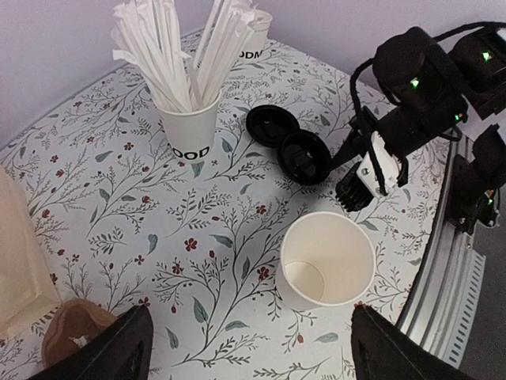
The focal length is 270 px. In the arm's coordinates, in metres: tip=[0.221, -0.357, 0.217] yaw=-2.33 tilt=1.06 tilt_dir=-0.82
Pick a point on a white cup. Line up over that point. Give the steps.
White cup: at (327, 260)
Going straight down, the gripper lands at: (230, 342)
Error right in the image ≈ 0.108 m
Error up in the image ≈ 0.089 m
Image right, in the arm's axes = (cos(yaw), sin(yaw)) = (cos(-2.33), sin(-2.33)) = (-0.688, -0.725)
Image up, in the arm's axes = (-sin(yaw), cos(yaw)) = (0.725, -0.688)
Move = error right × image right + error up × image up = 0.108 × (-0.688, -0.725) + 0.089 × (0.725, -0.688) = (-0.010, -0.140) m
Target = tip + move = (0.221, -0.357) + (-0.010, -0.140) = (0.211, -0.497) m
Distance to move = √((-0.010)² + (-0.140)²) = 0.140 m
Lined up before the move (within 0.02 m)? 0.140 ≥ 0.02, so no
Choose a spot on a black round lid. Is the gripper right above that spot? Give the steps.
Black round lid: at (269, 123)
Going straight down, the gripper lands at: (230, 342)
Error right in the image ≈ 0.053 m
Error up in the image ≈ 0.334 m
Image right, in the arm's axes = (cos(yaw), sin(yaw)) = (cos(-2.33), sin(-2.33)) = (-0.688, -0.725)
Image up, in the arm's axes = (-sin(yaw), cos(yaw)) = (0.725, -0.688)
Move = error right × image right + error up × image up = 0.053 × (-0.688, -0.725) + 0.334 × (0.725, -0.688) = (0.206, -0.268) m
Target = tip + move = (0.221, -0.357) + (0.206, -0.268) = (0.427, -0.625) m
Distance to move = √(0.206² + (-0.268)²) = 0.338 m
Lined up (within 0.02 m)? 0.338 ≥ 0.02, so no
